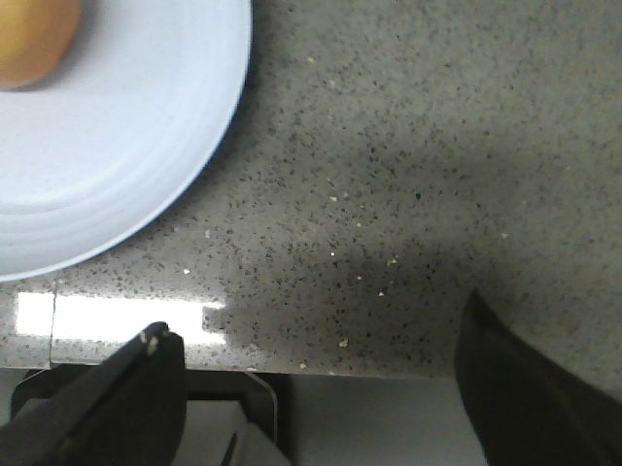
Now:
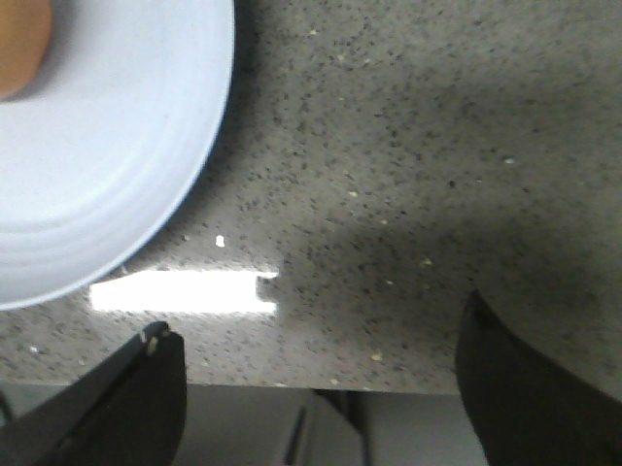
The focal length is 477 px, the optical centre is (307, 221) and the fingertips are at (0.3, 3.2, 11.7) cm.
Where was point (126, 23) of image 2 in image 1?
[144, 34]
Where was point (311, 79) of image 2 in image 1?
[305, 98]
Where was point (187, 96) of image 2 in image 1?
[193, 102]
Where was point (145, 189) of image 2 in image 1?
[143, 181]
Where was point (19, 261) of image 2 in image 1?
[4, 241]
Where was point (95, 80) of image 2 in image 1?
[107, 80]
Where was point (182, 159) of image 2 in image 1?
[184, 156]
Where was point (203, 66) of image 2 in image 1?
[213, 77]
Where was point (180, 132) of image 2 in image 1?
[183, 132]
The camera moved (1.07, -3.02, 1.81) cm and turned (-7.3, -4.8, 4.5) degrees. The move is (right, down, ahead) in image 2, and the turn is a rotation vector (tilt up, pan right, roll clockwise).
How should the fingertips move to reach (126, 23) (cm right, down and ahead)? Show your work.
In image 1: (144, 34)
Lens distortion: small
With the camera's turn undone = (144, 34) rotated by (7.3, 4.8, -4.5) degrees = (163, -21)
Shift in y = -21 − 23 = -44 px
Pixels from centre = -21 − 221 = -242 px
Depth = (focal length × move down − pixels from centre × move ahead) / shift = (477 × (-3.02) − (-242) × 1.81) / (-44) = (-1440.54 − (-438.02)) / (-44) = -1002.52 / (-44) = 22.8 cm
Right of the camera ≈ -8.5 cm
Down from the camera ≈ -9.3 cm
From the fingertips = (right, down, depth) − fingertips = (-8.5, -9.3, 22.8) − (0.3, 3.2, 11.7) = (-8.8, -12.5, 11.1) cm
Between the fingers? no
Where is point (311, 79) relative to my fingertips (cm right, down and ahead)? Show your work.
In image 1: (305, 98)
Lens distortion: small
With the camera's turn undone = (305, 98) rotated by (7.3, 4.8, -4.5) degrees = (333, 29)
Shift in y = 29 − 79 = -50 px
Pixels from centre = 29 − 221 = -192 px
Depth = (focal length × move down − pixels from centre × move ahead) / shift = (477 × (-3.02) − (-192) × 1.81) / (-50) = (-1440.54 − (-347.52)) / (-50) = -1093.02 / (-50) = 21.9 cm
Right of the camera = (x − centre x) × depth / focal length = (311 − 307) × 21.9 / 477 = 0.2 cm
Down from the camera = (y − centre y) × depth / focal length = (79 − 221) × 21.9 / 477 = -6.5 cm
From the fingertips = (right, down, depth) − fingertips = (0.2, -6.5, 21.9) − (0.3, 3.2, 11.7) = (-0.1, -9.7, 10.2) cm
Between the fingers? no
